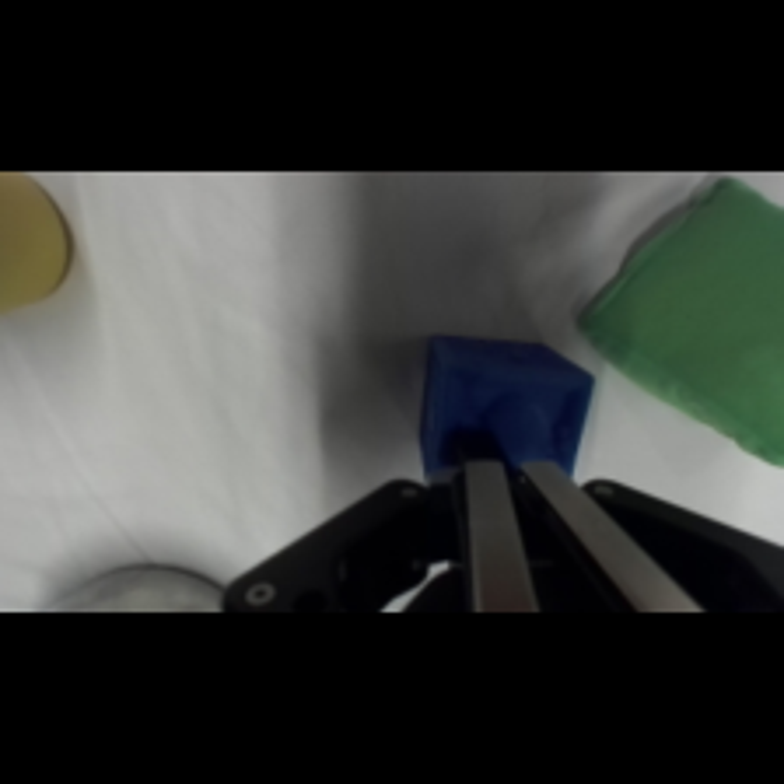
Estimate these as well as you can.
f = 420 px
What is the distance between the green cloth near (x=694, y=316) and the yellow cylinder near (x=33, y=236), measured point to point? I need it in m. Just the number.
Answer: 0.260
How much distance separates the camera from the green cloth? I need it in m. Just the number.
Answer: 0.171
